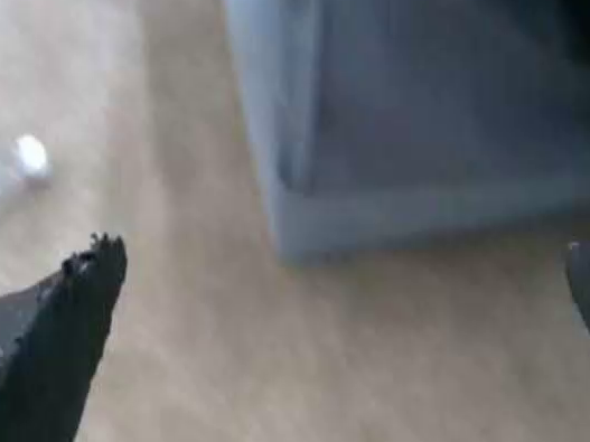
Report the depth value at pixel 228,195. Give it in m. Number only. 0.64
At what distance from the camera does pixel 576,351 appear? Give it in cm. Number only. 51
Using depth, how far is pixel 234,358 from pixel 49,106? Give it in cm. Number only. 40
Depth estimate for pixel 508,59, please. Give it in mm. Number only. 401
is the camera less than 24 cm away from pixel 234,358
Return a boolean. False
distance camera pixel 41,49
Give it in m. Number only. 0.81
